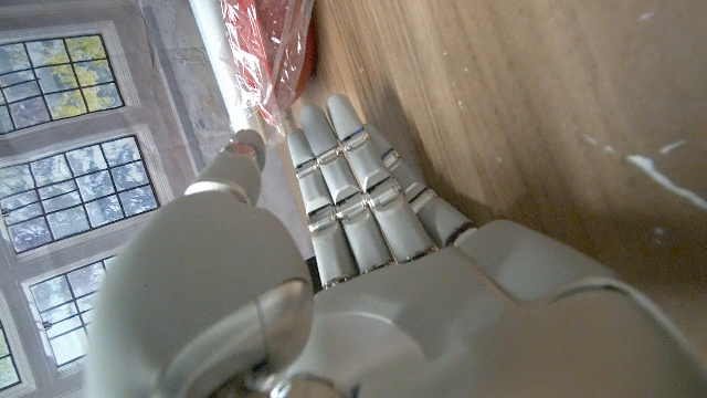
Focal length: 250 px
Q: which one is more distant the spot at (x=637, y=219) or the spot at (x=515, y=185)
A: I think the spot at (x=515, y=185).
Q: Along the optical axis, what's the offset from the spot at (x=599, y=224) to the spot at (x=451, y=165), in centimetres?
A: That's about 3.3 centimeters.
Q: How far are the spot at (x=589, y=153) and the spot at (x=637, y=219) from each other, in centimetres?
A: Straight line: 1.7 centimeters.
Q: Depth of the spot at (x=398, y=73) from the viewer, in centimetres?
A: 10.4 centimeters or so.
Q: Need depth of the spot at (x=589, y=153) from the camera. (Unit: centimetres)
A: About 6.0 centimeters.
